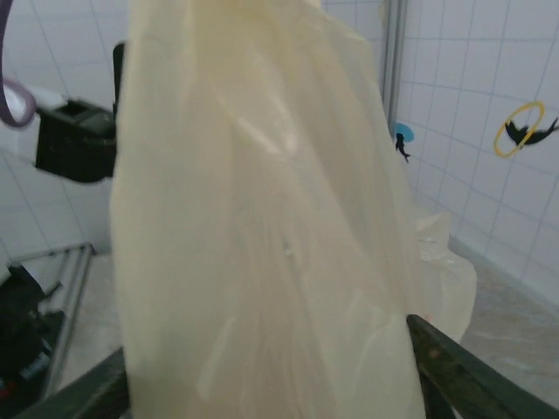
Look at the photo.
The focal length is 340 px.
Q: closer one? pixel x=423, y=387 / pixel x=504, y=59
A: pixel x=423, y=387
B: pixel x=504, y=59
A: A: pixel x=423, y=387
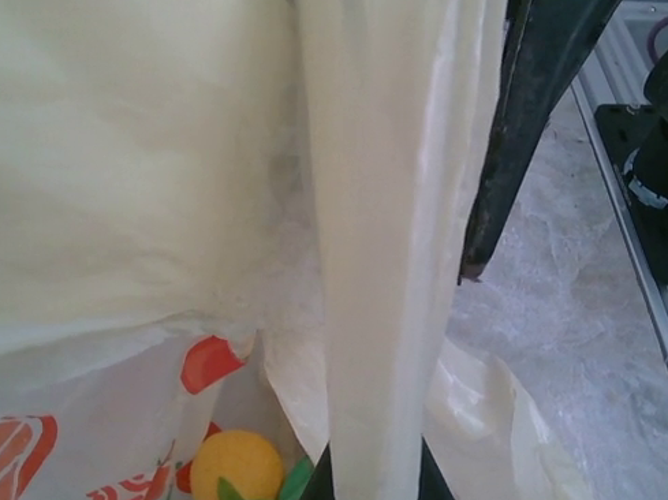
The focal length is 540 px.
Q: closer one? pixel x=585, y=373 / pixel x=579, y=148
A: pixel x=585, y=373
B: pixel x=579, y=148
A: A: pixel x=585, y=373
